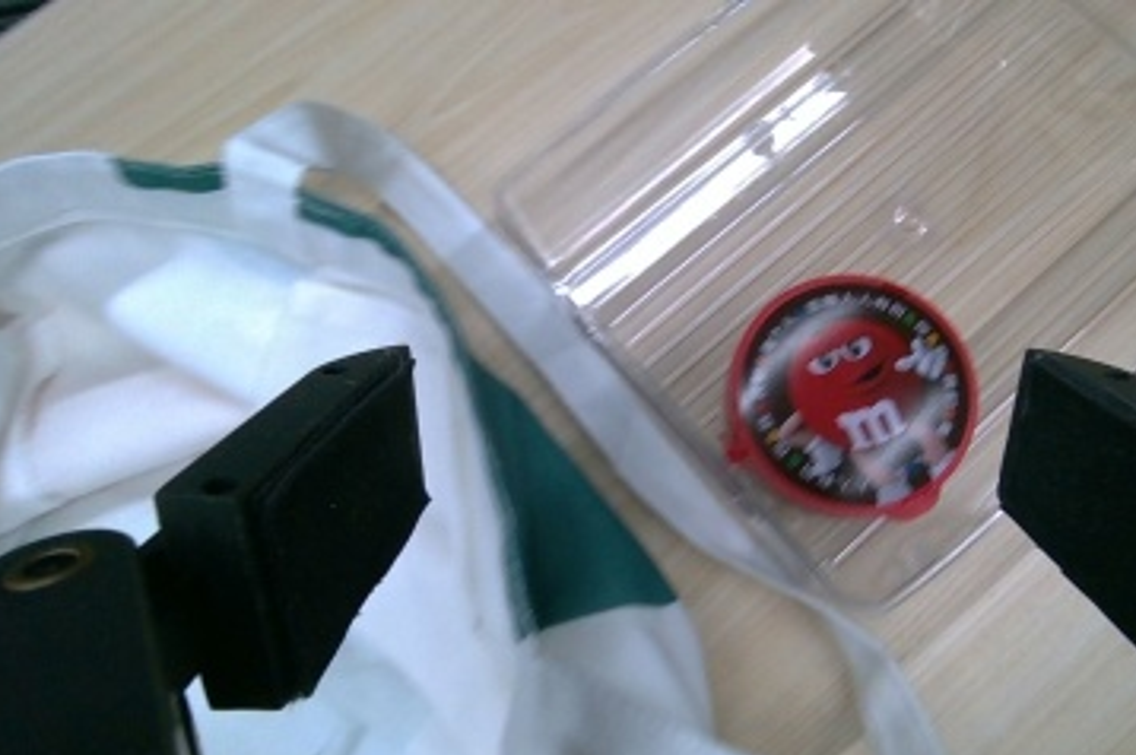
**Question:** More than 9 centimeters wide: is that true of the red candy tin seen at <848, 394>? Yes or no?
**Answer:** no

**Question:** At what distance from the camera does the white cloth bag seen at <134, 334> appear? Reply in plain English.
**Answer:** The estimated depth of the white cloth bag seen at <134, 334> from the camera is 23.5 centimeters.

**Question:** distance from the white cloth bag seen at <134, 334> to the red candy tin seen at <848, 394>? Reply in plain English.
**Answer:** Taking depth into account, the white cloth bag seen at <134, 334> and the red candy tin seen at <848, 394> are 23.8 centimeters apart.

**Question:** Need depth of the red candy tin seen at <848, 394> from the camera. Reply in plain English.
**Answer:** The red candy tin seen at <848, 394> has a depth from the camera of 18.5 centimeters.

